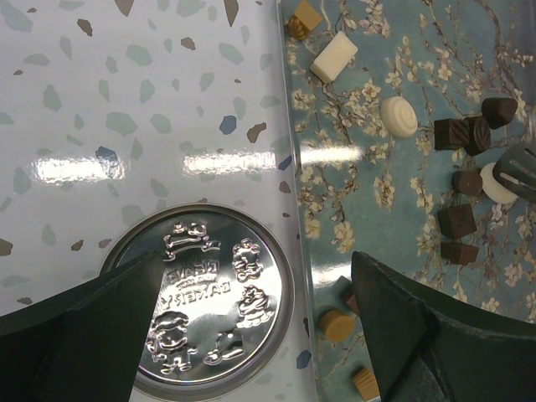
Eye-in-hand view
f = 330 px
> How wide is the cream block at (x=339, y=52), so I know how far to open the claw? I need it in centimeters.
2.0 cm.
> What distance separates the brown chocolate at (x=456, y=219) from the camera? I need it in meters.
0.282 m.
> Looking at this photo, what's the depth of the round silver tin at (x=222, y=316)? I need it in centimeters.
24.2 cm.
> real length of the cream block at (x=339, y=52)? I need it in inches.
1.5 in.
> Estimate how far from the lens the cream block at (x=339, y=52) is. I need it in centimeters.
25.2 cm.
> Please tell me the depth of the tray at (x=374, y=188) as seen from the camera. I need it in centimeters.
27.8 cm.
